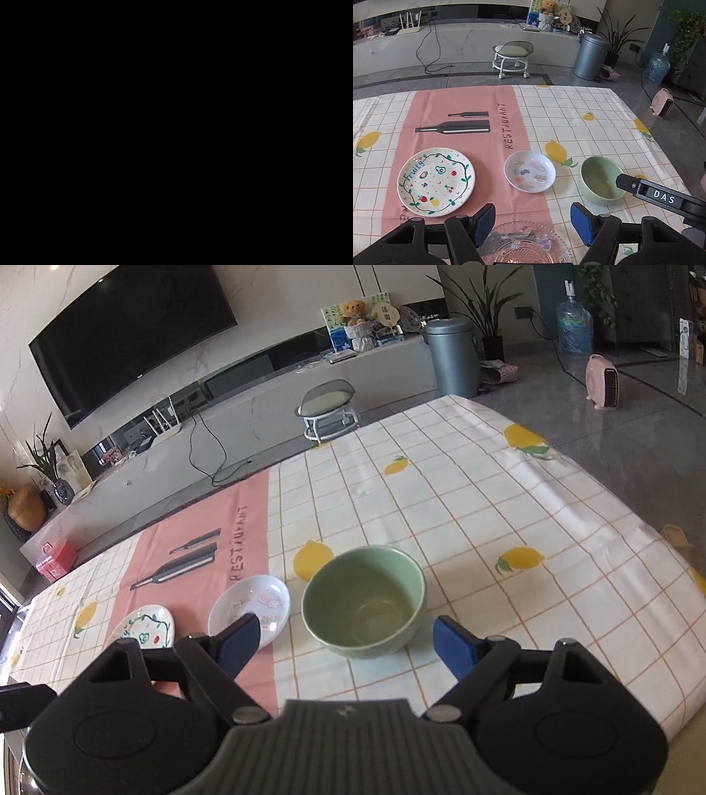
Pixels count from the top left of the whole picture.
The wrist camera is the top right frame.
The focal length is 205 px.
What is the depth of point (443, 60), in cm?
147.0
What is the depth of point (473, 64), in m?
1.555
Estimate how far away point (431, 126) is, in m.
0.434
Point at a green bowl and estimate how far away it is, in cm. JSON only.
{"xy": [602, 184], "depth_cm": 40.1}
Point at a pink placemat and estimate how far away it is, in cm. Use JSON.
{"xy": [466, 128], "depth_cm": 45.0}
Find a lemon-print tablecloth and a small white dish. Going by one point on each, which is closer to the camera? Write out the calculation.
Lemon-print tablecloth: at (586, 128), depth ≈ 53.1 cm
Small white dish: at (530, 170), depth ≈ 40.1 cm
Compare the depths: 40.1 < 53.1
Closer to the camera: small white dish
